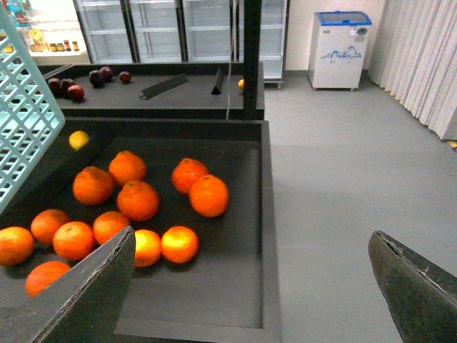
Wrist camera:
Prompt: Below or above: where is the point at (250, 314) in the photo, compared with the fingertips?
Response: below

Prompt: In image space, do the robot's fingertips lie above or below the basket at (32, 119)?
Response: below

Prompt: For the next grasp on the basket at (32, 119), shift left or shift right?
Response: left

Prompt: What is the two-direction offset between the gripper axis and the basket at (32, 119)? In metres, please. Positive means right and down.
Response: (-0.294, 0.066)

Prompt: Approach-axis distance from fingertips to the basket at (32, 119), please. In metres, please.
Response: 0.317

